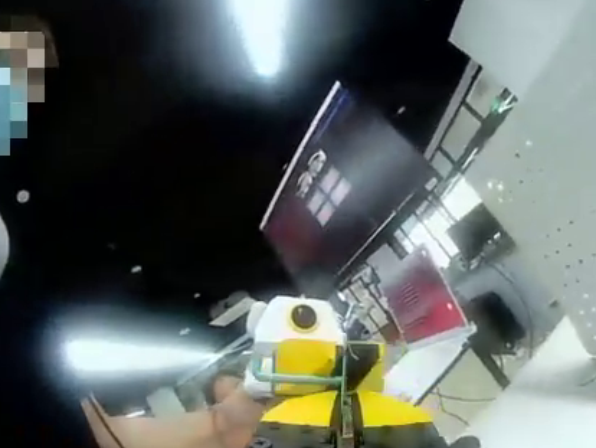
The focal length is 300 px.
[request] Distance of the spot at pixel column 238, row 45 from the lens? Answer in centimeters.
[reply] About 185.6 cm
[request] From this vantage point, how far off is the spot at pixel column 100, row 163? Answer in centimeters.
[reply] About 204.5 cm
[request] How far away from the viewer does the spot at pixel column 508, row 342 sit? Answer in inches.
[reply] About 78.4 in
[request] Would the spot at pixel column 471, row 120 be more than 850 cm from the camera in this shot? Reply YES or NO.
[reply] NO
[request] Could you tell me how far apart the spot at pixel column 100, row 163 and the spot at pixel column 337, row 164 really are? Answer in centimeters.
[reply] About 217.2 cm
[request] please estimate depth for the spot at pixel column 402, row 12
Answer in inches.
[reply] About 81.3 in
